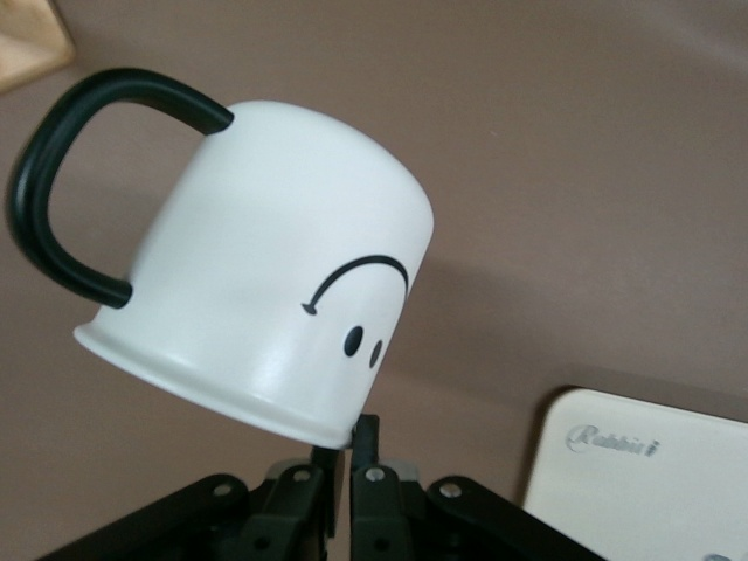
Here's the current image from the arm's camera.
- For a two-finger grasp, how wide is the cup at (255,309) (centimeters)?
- 9.5 centimeters
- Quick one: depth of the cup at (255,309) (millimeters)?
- 108 millimeters
